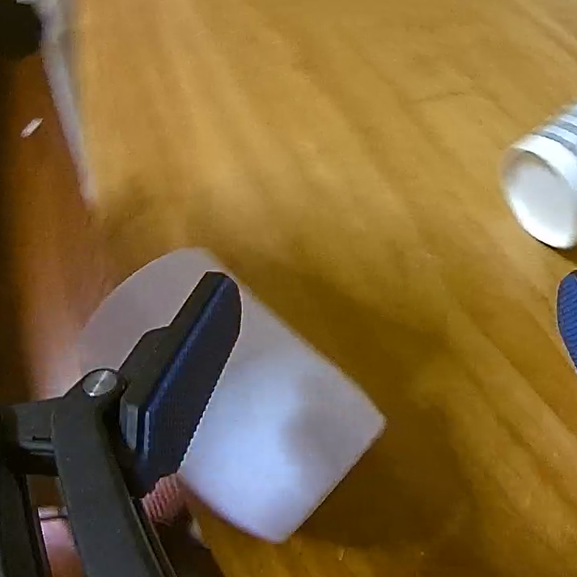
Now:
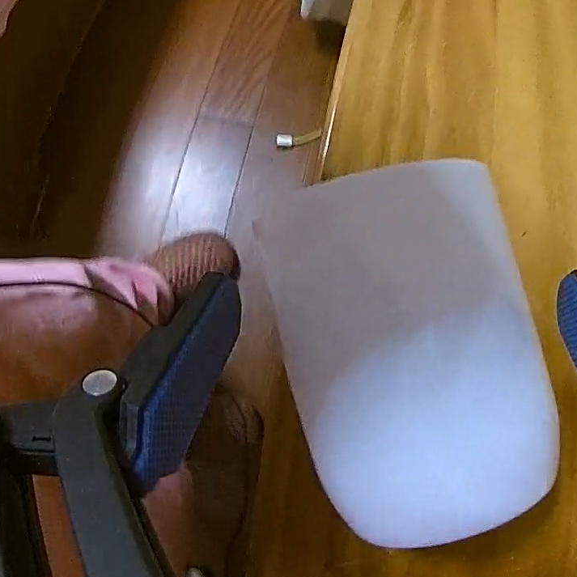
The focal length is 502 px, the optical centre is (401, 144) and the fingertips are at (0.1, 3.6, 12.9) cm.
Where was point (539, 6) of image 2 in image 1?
[226, 119]
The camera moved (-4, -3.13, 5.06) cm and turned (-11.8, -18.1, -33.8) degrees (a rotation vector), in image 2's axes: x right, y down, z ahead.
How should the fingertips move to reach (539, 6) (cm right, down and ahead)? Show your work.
Match in image 1: (226, 119)
Lens distortion: too large to triangulate
Estimated depth ≈ 22.1 cm
Right of the camera ≈ 6.4 cm
Down from the camera ≈ -6.4 cm
Offset = (right, down, depth) - fingertips = (6.4, -6.4, 22.1) - (0.1, 3.6, 12.9) = (6.3, -10.0, 9.2) cm
Between the fingers? no
